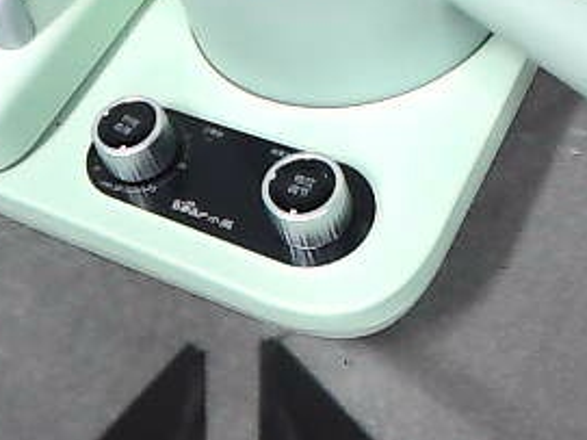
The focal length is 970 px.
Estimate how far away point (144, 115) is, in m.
0.416
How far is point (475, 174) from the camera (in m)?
0.393
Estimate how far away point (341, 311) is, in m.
0.362
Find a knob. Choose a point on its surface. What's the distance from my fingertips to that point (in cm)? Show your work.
Where the fingertips would meet: pixel (235, 377), depth ≈ 12.3 cm
Knob: pixel (304, 187), depth ≈ 37.7 cm
Ahead = object depth − fingertip depth = 37.7 − 12.3 = 25.4 cm
Right of the fingertips ≈ 2.9 cm
Down from the fingertips ≈ -1.2 cm
Distance = √(ahead² + right² + down²) = √(25.4² + 2.9² + (-1.2)²) = 25.6 cm
